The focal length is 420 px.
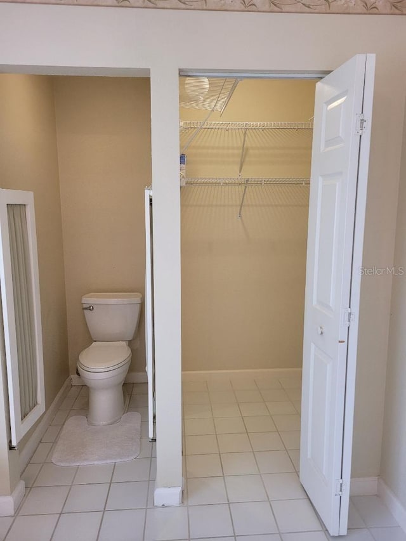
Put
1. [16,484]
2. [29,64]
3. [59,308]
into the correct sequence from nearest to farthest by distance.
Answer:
[29,64], [16,484], [59,308]

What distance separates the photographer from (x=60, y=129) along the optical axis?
3.18 metres

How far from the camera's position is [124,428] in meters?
2.82

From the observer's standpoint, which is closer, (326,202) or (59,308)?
(326,202)

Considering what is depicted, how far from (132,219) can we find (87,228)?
37cm

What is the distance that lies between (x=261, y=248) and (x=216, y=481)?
1807mm

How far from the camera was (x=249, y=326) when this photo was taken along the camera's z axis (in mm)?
3531

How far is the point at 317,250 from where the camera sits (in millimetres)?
1938

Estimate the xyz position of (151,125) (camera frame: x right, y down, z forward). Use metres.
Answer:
(-0.23, -0.65, 1.86)

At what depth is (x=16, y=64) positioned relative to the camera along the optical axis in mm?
1780

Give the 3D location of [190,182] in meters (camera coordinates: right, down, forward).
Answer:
(-0.10, -0.68, 3.26)

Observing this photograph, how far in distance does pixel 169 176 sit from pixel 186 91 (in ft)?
2.91

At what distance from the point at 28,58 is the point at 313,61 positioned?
123cm

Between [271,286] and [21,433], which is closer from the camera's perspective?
[21,433]

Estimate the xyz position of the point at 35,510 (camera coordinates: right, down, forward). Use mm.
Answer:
(-820, 1175, 2047)

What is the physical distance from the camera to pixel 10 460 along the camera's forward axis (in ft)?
6.66

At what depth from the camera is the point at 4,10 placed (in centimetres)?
175

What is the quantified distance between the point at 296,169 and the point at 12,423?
2657 millimetres

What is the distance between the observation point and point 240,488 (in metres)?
2.23

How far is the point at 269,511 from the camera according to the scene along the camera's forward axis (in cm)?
205

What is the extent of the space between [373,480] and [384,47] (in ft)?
6.97

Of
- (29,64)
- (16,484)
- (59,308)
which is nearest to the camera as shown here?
(29,64)

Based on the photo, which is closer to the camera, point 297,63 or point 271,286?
point 297,63
